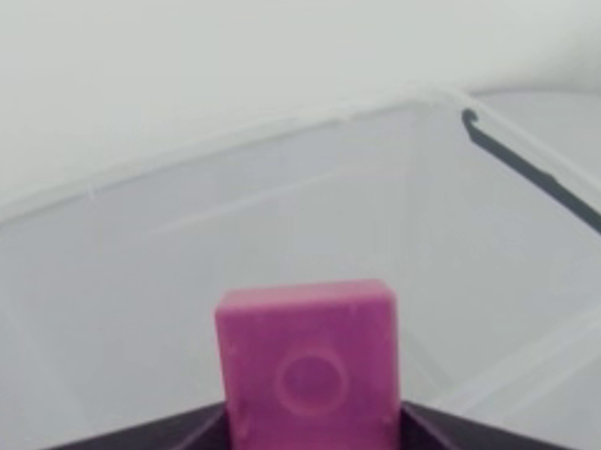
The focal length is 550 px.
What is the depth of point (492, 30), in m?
0.68
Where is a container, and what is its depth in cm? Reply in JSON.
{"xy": [536, 258], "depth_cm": 29.7}
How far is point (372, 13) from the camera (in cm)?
57.5
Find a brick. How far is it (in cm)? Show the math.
Position in the image: (306, 377)
Opposite edges: (222, 383), (398, 368)
Apparent size = sqrt((398 - 222)^2 + (383 - 368)^2) = 177 px
Physical size ≈ 3.1 cm
Depth = focal length * physical size / apparent size = 550 * 3.1 / 177 = 9.6 cm
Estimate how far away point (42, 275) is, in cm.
24.6
